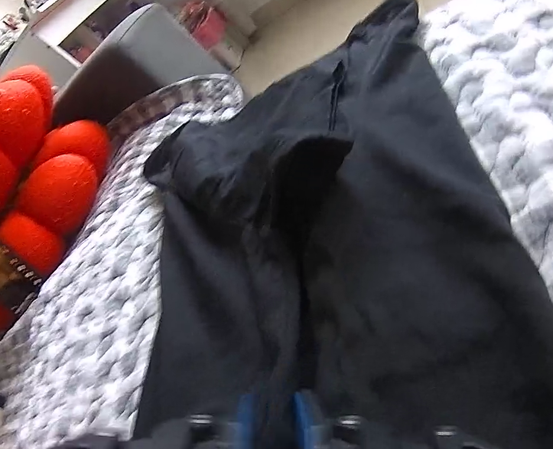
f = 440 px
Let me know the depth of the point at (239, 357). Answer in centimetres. 18.5 cm
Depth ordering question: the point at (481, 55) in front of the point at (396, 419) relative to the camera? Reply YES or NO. NO
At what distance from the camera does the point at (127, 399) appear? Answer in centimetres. 23.8 cm
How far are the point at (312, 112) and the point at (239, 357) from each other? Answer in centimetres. 15.1 cm
